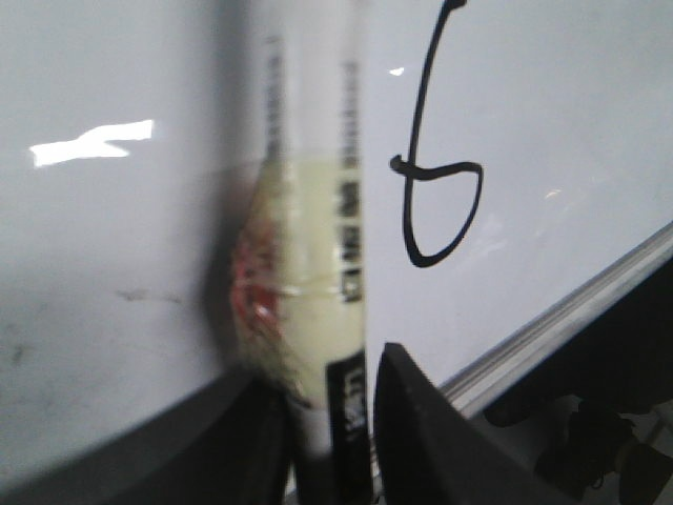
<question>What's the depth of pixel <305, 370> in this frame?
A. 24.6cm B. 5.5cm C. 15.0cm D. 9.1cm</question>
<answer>D.</answer>
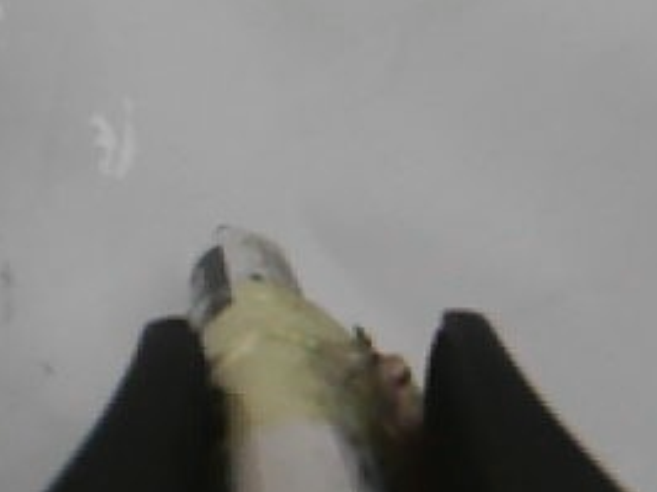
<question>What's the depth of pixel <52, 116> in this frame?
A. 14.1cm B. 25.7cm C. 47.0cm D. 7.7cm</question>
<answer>B.</answer>
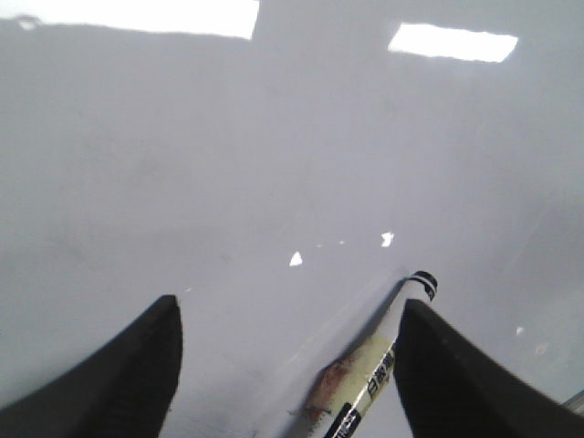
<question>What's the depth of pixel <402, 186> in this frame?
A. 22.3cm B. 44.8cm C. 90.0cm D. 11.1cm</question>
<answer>A.</answer>
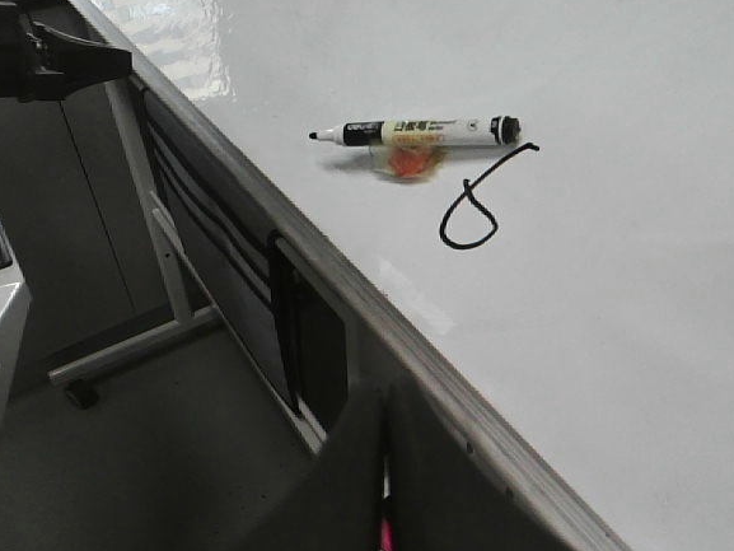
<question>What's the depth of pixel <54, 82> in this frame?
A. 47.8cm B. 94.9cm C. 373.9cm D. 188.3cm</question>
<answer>A.</answer>
